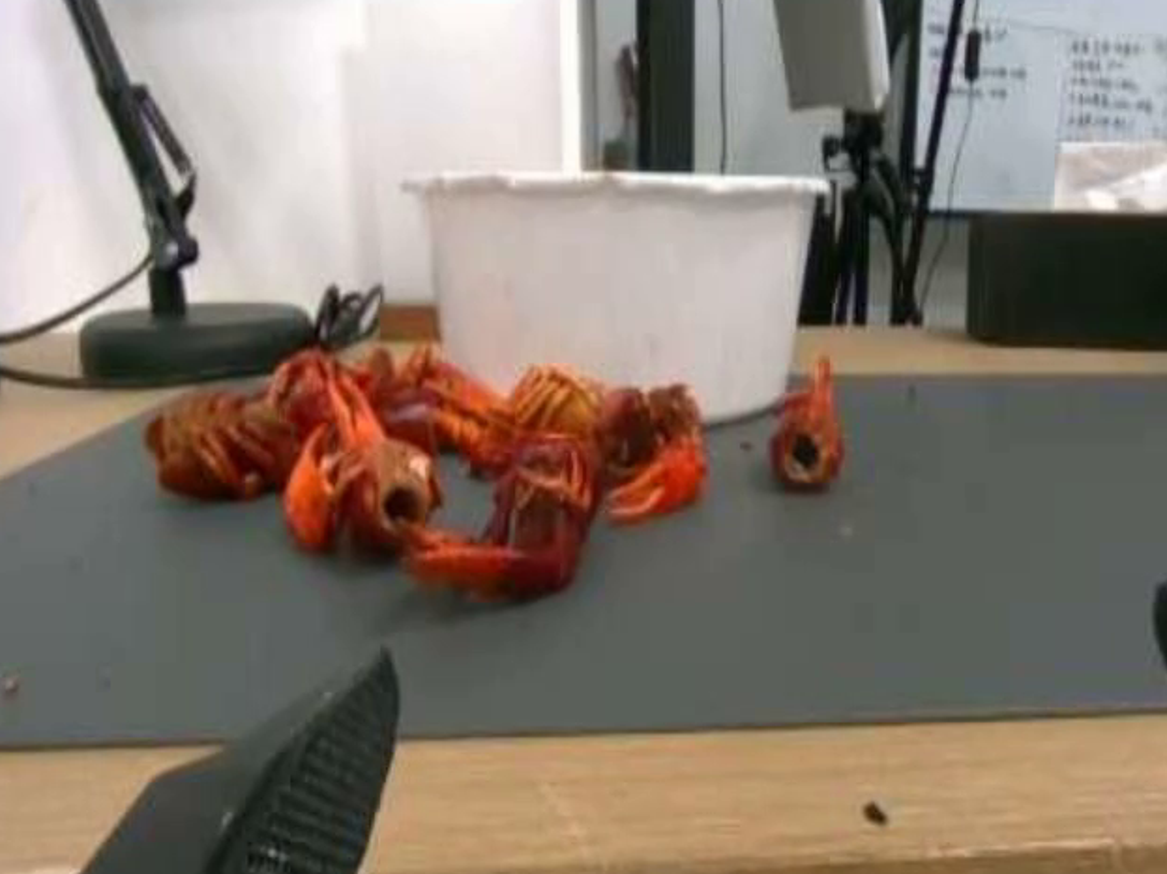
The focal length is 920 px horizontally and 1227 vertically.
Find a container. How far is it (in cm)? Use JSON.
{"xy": [635, 279], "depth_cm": 41.3}
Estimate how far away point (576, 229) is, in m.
0.405
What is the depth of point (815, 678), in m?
0.229
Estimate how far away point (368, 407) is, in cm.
37.9
